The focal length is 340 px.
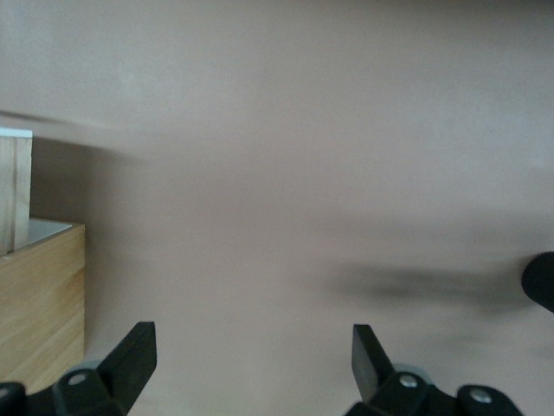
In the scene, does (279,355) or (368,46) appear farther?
(279,355)

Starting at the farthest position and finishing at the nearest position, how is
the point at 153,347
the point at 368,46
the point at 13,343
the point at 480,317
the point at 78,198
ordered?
the point at 480,317 → the point at 78,198 → the point at 368,46 → the point at 13,343 → the point at 153,347

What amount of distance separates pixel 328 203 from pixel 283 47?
0.807ft

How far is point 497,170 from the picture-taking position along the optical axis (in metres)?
0.532

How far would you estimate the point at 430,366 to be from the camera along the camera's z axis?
606 millimetres

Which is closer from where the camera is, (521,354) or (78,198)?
(78,198)

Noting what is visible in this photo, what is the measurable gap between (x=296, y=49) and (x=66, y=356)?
1.987 feet

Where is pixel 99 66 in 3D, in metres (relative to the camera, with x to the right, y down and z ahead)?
(-0.270, -0.214, 0.497)

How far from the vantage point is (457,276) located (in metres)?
0.570

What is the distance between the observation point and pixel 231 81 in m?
0.503

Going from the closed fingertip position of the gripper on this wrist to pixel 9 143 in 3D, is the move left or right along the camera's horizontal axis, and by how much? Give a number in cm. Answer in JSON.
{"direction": "left", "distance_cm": 30.3}

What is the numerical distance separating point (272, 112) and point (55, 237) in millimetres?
368

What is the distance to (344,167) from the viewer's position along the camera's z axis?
530mm

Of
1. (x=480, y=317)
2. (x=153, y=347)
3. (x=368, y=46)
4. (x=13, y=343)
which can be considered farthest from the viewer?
(x=480, y=317)

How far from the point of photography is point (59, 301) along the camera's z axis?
19.92 inches

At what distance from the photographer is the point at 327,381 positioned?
0.613m

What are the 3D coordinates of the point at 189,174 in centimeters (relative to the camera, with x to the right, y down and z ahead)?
(-14.3, -5.5, 53.2)

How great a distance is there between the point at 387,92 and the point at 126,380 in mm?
504

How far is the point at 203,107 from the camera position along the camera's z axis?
1.674 feet

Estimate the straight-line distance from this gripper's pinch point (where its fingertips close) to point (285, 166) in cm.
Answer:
38.8

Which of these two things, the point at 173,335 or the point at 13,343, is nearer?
the point at 13,343

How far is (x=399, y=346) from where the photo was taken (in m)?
0.597

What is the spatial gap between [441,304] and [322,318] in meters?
0.208

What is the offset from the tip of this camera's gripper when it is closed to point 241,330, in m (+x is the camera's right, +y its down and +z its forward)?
(-0.055, 0.154, 0.427)

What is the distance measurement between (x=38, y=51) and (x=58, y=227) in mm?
264

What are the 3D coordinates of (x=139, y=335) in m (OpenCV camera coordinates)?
(-0.057, 0.051, 0.135)

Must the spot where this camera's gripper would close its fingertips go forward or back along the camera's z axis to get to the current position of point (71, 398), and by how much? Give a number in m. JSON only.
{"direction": "back", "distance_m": 0.067}
